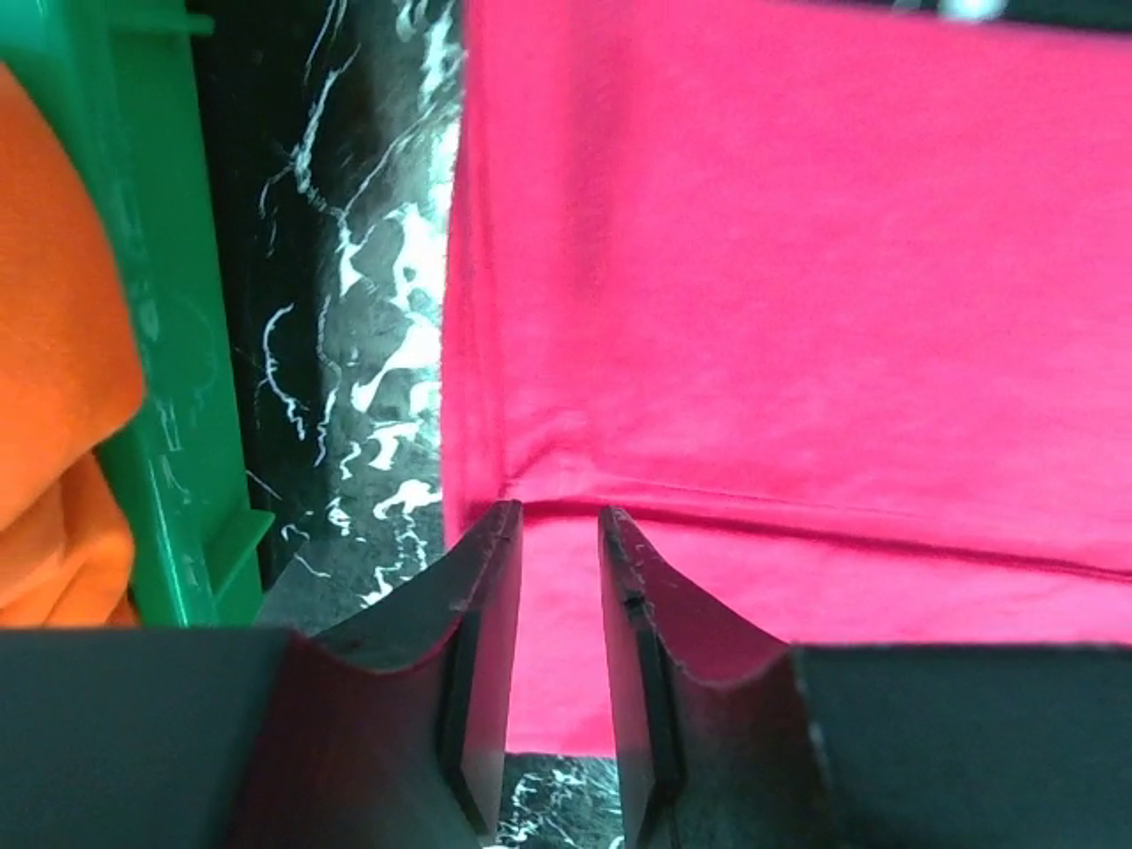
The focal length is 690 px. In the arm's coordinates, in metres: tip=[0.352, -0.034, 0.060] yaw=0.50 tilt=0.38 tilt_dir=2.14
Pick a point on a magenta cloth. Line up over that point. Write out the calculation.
Magenta cloth: at (791, 257)
Going straight down, the gripper lands at: (566, 427)
Offset right in the image ~ 0.053 m
Offset up in the image ~ 0.047 m
Image right, in the arm's axes = (cos(yaw), sin(yaw)) = (cos(0.50), sin(0.50)) = (0.878, 0.479)
Image up, in the arm's axes = (-sin(yaw), cos(yaw)) = (-0.479, 0.878)
Move = offset right * image right + offset up * image up = 0.053 * (0.878, 0.479) + 0.047 * (-0.479, 0.878) = (0.024, 0.067) m
Target = tip + move = (0.352, -0.034) + (0.024, 0.067) = (0.376, 0.033) m
Distance to move = sqrt(0.024**2 + 0.067**2) = 0.071 m
Lined up before moving (within 0.02 m)? 0.071 >= 0.02, so no
